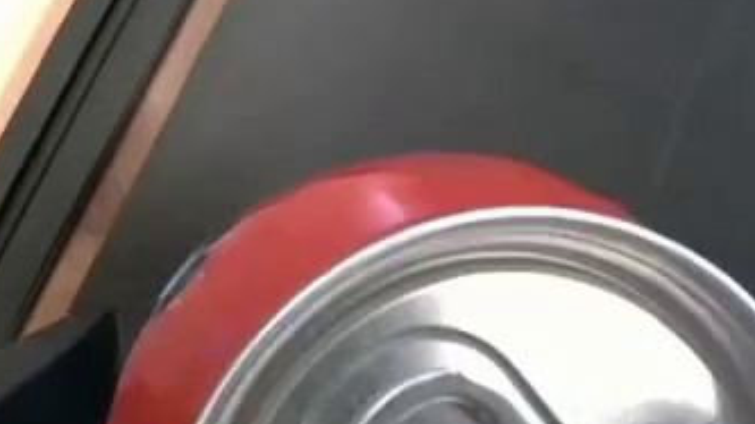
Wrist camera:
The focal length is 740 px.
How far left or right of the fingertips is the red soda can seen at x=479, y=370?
About 7 mm right, I think.

